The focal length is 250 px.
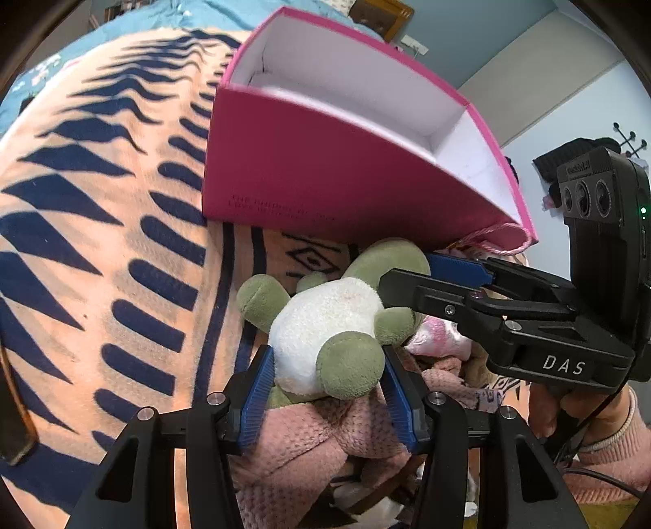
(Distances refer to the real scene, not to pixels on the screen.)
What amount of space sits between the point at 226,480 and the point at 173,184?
0.604 feet

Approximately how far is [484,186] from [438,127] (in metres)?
0.142

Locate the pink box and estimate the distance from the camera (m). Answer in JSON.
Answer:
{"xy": [326, 179], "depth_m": 0.128}

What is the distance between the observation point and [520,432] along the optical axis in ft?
0.159

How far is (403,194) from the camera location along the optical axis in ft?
0.455

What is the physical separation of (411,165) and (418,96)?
10.40 inches

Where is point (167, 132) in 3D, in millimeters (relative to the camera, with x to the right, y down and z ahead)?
(-138, -133, 153)

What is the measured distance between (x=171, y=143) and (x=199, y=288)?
0.427 feet

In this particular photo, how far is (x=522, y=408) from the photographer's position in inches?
10.79

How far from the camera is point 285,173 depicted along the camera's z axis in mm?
122

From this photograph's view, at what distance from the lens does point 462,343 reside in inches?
6.39

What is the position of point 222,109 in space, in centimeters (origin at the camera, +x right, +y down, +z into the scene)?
(-4.2, -7.2, 7.7)

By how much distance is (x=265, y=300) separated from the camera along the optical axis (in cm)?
12.0

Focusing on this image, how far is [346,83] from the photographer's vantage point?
0.247 m

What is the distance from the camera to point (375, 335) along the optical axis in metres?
0.105

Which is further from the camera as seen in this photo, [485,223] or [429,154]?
[429,154]

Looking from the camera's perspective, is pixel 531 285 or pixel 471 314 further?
pixel 531 285

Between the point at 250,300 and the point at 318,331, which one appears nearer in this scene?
the point at 318,331

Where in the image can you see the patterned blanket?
(102, 244)
